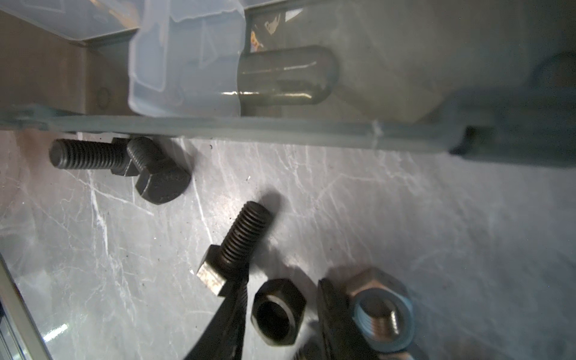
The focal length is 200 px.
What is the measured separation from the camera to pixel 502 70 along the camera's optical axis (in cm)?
7.0

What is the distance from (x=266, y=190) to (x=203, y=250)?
2.20 inches

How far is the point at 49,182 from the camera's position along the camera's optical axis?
0.618 ft

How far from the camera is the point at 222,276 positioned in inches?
3.63

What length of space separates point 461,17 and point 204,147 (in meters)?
0.13

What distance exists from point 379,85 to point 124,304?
21.6 cm

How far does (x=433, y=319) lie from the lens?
8.1cm

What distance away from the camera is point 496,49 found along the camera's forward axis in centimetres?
7.1

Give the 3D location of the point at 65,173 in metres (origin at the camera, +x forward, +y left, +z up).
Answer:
(0.177, 0.190, 0.001)

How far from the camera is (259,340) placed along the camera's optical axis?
0.363 ft

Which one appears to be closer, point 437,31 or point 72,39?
point 437,31

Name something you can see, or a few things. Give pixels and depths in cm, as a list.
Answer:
- loose black nut (278, 311): 10.0 cm
- black screw (240, 246): 9.7 cm

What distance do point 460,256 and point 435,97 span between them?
5.8cm

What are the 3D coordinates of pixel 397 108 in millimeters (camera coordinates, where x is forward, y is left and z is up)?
(82, -47, 25)

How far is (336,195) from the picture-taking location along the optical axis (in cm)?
9.4

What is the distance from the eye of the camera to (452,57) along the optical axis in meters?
0.07

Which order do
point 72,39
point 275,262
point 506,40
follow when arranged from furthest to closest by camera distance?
point 72,39
point 275,262
point 506,40

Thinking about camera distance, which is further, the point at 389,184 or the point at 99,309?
the point at 99,309
